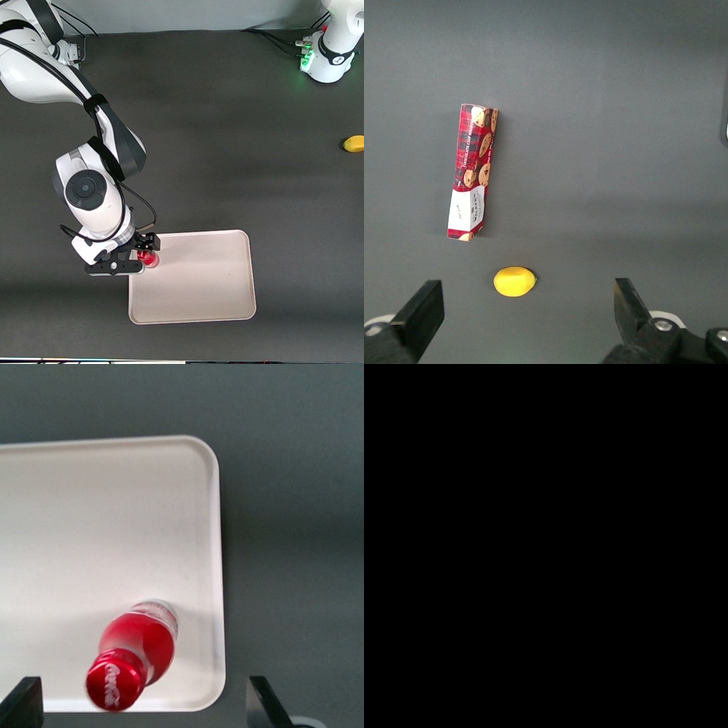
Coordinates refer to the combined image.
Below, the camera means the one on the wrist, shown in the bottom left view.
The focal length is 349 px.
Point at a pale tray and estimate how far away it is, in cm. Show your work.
Location: (6, 544)
Endpoints: (45, 443), (47, 711)
Apparent size = √((47 - 45)² + (711 - 443)²) = 268 px
Actual size ≈ 27.3 cm
Depth = focal length × actual size / apparent size = 349 × 27.3 / 268 = 35.6 cm
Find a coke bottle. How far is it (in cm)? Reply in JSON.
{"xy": [135, 655], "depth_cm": 19.8}
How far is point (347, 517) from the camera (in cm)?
34.6
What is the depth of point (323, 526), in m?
0.347
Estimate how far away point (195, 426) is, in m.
0.355
